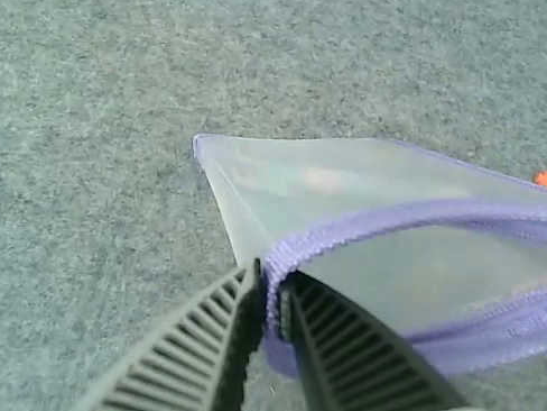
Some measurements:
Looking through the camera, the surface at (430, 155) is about 34.2 cm away.
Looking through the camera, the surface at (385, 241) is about 29.0 cm away.
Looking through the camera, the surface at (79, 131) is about 31.0 cm away.
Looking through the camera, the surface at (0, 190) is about 29.0 cm away.
